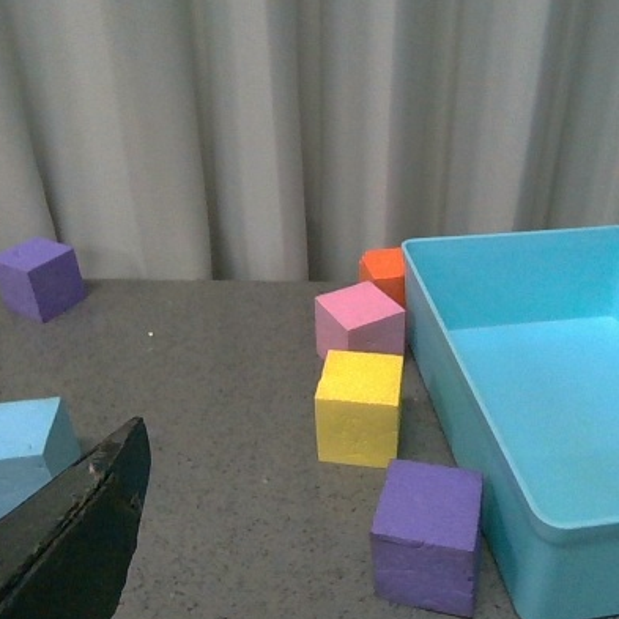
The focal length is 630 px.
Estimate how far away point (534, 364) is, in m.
0.574
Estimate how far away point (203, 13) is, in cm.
60.9
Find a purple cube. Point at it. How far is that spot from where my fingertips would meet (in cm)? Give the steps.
Where the fingertips would meet: at (391, 435), depth ≈ 10.0 cm
Purple cube: at (427, 534), depth ≈ 34.4 cm
Ahead = object depth - fingertip depth = 34.4 - 10.0 = 24.4 cm
Right of the fingertips ≈ 3.9 cm
Down from the fingertips ≈ 11.0 cm
Straight-line distance = √(ahead² + right² + down²) = √(24.4² + 3.9² + 11.0²) = 27.0 cm
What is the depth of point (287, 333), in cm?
62.8
